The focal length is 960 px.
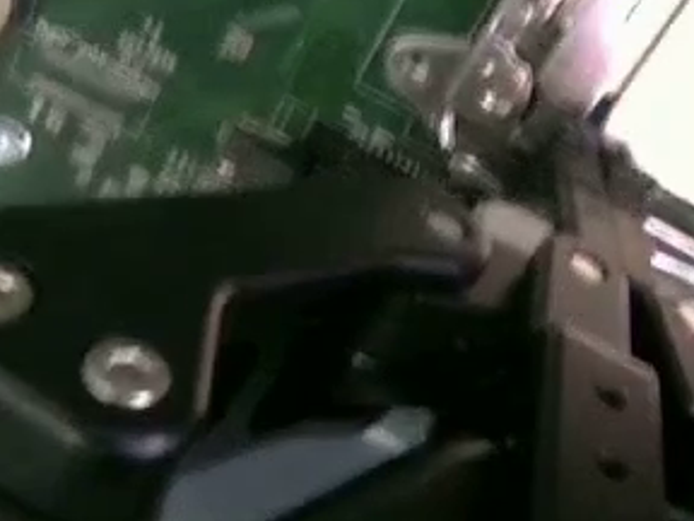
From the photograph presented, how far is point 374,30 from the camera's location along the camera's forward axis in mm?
148

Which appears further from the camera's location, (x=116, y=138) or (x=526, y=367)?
(x=116, y=138)

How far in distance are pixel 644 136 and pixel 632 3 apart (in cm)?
2.1

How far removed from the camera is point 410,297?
4.15 inches

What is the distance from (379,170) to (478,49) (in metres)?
0.03

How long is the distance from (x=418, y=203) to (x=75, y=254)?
43 mm

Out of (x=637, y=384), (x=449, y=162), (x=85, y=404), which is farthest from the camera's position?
(x=449, y=162)

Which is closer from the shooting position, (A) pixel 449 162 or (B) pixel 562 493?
(B) pixel 562 493

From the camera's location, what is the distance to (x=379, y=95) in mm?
153

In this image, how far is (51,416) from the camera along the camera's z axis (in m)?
0.07

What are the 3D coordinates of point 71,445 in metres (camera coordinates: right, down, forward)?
(-0.019, 0.013, 0.070)

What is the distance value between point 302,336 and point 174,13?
0.07 meters

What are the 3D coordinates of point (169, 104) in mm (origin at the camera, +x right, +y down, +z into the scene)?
(-28, -25, 160)

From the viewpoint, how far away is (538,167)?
14.8 cm

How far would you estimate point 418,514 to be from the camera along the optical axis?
0.08 metres

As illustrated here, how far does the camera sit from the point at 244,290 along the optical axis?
9.0cm

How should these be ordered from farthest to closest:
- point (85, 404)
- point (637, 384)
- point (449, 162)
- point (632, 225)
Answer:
point (449, 162)
point (632, 225)
point (637, 384)
point (85, 404)

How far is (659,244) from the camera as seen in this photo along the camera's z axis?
0.510ft

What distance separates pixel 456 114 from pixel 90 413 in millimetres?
92

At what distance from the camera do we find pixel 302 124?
0.16m

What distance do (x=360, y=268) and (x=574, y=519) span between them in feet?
0.12

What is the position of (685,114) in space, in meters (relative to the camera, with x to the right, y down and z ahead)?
(0.051, -0.022, 0.139)
